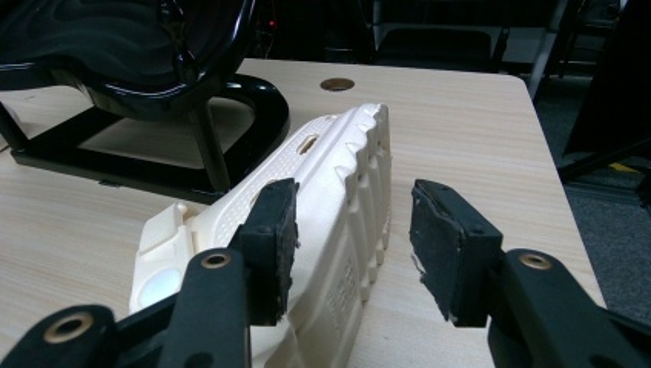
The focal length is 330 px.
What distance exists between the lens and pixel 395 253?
0.780ft

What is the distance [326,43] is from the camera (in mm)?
1789

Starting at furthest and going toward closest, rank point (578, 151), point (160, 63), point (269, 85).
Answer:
1. point (578, 151)
2. point (269, 85)
3. point (160, 63)

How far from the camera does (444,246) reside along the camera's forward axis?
0.078 m

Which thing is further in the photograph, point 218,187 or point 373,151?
point 218,187

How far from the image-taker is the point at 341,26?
5.893 ft

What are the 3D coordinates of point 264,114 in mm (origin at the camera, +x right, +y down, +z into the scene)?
(-70, -81, 391)

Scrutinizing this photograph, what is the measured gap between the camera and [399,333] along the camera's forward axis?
0.633ft

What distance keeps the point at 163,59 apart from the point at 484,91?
0.385 meters

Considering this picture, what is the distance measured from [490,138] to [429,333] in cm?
23.6

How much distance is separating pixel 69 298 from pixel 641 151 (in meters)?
1.472

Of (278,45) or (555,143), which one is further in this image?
(278,45)

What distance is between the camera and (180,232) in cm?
13.9

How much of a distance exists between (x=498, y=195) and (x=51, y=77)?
14.86 inches

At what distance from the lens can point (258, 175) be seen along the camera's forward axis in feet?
0.516

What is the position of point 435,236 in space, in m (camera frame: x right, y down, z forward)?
(0.027, 0.013, 0.083)

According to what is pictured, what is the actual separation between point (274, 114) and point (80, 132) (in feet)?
0.748

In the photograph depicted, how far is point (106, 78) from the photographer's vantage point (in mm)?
232

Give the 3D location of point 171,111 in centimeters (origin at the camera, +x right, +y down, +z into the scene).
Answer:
(-10.4, -4.9, 22.5)

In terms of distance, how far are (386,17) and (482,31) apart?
440 millimetres

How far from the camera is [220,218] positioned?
0.449 ft

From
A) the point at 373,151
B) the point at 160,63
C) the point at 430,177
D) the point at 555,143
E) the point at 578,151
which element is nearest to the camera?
the point at 373,151

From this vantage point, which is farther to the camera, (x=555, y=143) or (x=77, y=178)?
(x=555, y=143)
